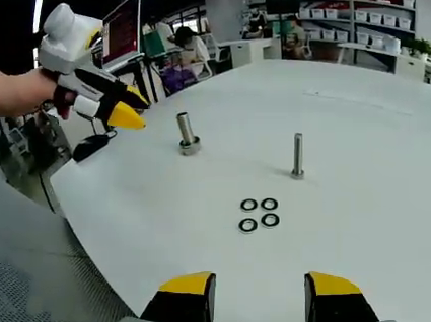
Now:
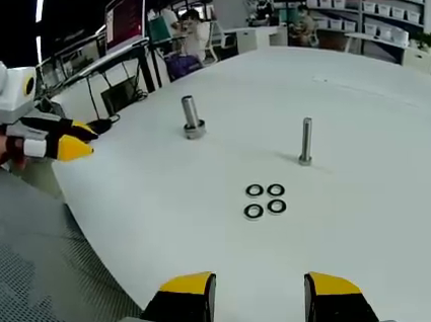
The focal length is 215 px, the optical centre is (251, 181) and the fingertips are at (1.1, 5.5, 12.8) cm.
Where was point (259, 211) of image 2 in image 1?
[253, 224]
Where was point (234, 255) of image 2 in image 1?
[230, 266]
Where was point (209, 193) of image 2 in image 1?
[204, 208]
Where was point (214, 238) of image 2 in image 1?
[210, 251]
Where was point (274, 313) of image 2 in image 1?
[272, 317]
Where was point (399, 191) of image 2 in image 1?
[391, 200]
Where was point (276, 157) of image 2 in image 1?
[269, 171]
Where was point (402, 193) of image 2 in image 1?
[394, 202]
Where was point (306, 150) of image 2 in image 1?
[298, 164]
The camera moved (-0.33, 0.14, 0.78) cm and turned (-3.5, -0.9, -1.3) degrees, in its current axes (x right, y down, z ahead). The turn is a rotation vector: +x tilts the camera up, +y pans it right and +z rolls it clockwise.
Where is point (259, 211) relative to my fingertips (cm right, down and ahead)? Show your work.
Same point in image 1: (253, 224)
Lens distortion: small
Without the rotation = (253, 224) rotated by (3.5, 0.9, 1.3) degrees = (256, 211)
Shift in x = 256 - 259 = -3 px, too small to triangulate
Estimated depth ≈ 21.4 cm
Right of the camera = (x - centre x) × depth / focal length = (259 - 251) × 21.4 / 215 = 0.8 cm
Down from the camera = (y - centre y) × depth / focal length = (211 - 181) × 21.4 / 215 = 3.0 cm
Offset = (right, down, depth) - fingertips = (0.8, 3.0, 21.4) - (1.1, 5.5, 12.8) = (-0.3, -2.5, 8.6) cm
Between the fingers? no
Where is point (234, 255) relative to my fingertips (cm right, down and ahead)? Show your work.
Same point in image 1: (230, 266)
Lens distortion: small
Without the rotation = (230, 266) rotated by (3.5, 0.9, 1.3) degrees = (232, 251)
Shift in y = 251 - 255 = -4 px, too small to triangulate
Estimated depth ≈ 18.1 cm
Right of the camera ≈ -1.4 cm
Down from the camera ≈ 6.5 cm
Offset = (right, down, depth) - fingertips = (-1.4, 6.5, 18.1) - (1.1, 5.5, 12.8) = (-2.5, 1.0, 5.3) cm
Between the fingers? no
